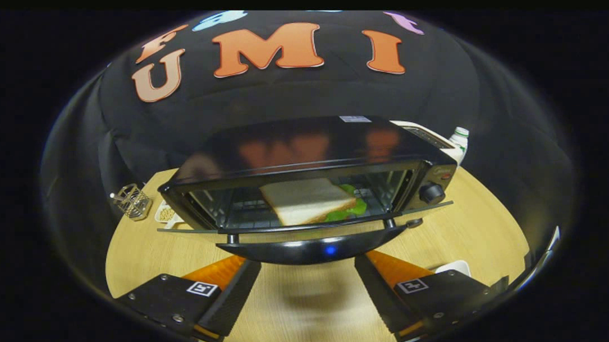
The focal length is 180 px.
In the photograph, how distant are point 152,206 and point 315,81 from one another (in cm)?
69.5

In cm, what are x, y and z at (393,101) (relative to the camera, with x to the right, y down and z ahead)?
(31.9, -29.9, 57.0)

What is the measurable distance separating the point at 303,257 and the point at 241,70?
0.61 meters

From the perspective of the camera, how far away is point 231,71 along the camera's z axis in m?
0.48

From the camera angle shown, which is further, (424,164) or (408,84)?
(408,84)

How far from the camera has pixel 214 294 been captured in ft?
0.21

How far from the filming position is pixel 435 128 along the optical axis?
63.0 cm

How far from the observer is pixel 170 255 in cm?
27.5

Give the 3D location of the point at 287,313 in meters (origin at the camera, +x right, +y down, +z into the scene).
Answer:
(-0.026, 0.228, 0.183)

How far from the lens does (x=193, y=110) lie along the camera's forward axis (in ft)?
1.78

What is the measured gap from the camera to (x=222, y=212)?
27.3 centimetres

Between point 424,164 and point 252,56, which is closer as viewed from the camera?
point 424,164

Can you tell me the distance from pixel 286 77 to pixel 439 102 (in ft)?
1.98

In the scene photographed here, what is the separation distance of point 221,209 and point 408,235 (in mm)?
342

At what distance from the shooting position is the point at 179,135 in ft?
1.97

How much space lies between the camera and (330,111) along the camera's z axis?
595 mm

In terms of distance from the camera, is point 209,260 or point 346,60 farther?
point 346,60
